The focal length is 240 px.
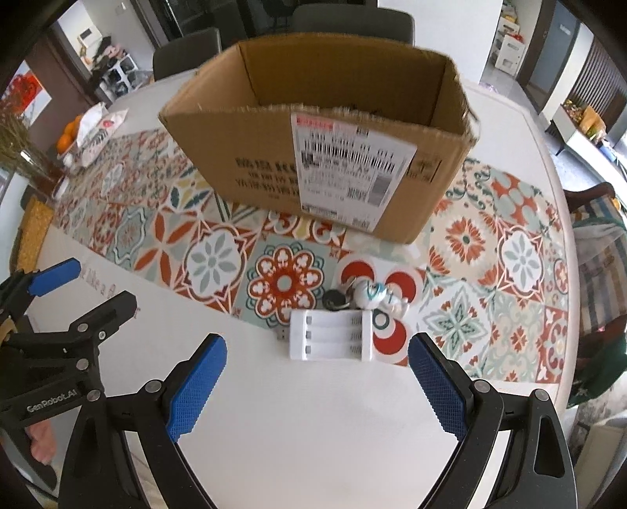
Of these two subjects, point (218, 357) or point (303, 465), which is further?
point (303, 465)

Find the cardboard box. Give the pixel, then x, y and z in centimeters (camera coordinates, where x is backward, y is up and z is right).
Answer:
(314,165), at (-15.9, 7.4, -0.2)

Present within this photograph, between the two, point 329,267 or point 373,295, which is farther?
point 329,267

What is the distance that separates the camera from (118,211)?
30.7 cm

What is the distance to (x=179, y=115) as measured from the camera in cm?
13.2

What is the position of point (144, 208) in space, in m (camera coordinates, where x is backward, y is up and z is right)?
(-0.298, 0.096, -0.271)

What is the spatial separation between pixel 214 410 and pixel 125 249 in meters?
0.265

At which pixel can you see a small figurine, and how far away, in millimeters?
(374, 296), 202 millimeters

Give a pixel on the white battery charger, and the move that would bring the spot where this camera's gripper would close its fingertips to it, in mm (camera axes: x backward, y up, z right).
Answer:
[331, 337], offset (-84, -25, 12)

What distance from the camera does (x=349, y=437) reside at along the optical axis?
0.617 feet

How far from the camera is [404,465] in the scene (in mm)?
171

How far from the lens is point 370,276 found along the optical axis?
0.233 metres

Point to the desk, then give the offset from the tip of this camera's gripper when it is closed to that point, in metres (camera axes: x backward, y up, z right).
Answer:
[314, 423], offset (-0.067, -0.109, -0.004)

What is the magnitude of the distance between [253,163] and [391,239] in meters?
0.149

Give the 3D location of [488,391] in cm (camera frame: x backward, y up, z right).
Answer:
(-6.1, -4.3, 6.0)

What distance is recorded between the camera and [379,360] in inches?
8.22

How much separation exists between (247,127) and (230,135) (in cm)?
2.2

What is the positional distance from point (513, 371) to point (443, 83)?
30.7 cm

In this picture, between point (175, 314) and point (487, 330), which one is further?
point (175, 314)

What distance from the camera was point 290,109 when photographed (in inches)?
4.45

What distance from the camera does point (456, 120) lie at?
11.9 cm
